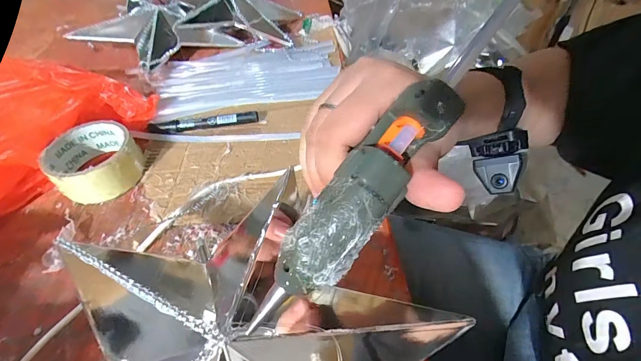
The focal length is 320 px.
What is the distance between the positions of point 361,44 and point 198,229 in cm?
39.0

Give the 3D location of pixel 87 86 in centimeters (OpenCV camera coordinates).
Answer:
(-28.4, -11.5, 39.2)

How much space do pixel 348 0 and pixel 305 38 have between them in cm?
11.8

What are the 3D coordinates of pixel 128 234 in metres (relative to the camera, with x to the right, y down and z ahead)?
(-0.185, 0.052, 0.310)

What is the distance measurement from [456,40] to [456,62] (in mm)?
48

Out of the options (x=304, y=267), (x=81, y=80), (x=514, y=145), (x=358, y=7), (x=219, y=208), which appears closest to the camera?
(x=304, y=267)

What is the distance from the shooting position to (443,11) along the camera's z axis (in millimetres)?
696

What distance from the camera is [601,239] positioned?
0.19 m

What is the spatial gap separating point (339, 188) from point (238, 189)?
22.1 cm

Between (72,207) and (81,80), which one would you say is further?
(81,80)

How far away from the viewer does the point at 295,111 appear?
1.387 feet

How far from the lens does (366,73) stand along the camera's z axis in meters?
0.17

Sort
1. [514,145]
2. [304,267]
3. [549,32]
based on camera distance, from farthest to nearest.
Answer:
[549,32] → [514,145] → [304,267]

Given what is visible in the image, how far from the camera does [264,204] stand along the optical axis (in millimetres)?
250

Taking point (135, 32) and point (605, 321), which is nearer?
point (605, 321)

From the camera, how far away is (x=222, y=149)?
376mm

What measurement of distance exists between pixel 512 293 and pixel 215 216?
0.35 m

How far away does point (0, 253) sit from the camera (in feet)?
0.99

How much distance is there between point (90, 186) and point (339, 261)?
0.30m

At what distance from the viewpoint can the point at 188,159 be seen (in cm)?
37.0

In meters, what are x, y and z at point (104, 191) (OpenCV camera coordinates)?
(-0.222, 0.011, 0.332)

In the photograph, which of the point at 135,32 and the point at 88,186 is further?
the point at 135,32

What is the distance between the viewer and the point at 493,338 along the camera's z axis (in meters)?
0.37
